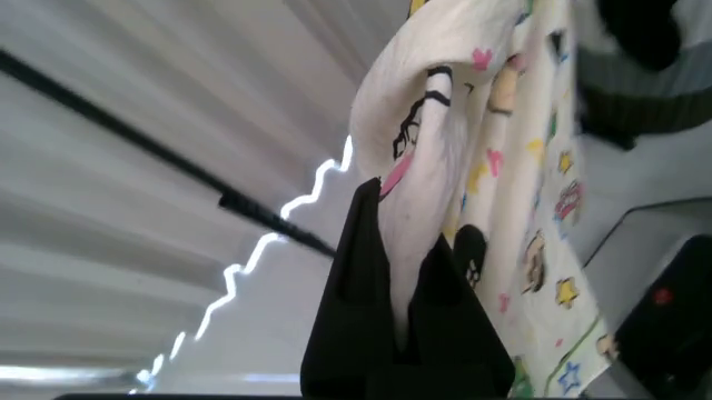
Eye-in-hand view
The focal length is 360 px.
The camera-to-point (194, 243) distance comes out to 1150 millimeters.
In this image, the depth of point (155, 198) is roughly 985 millimeters.
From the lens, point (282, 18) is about 959 millimeters away.
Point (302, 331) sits 1276 millimeters from the camera.
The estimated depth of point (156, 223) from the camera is 1034 millimeters.
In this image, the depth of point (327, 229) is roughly 1389 millimeters.
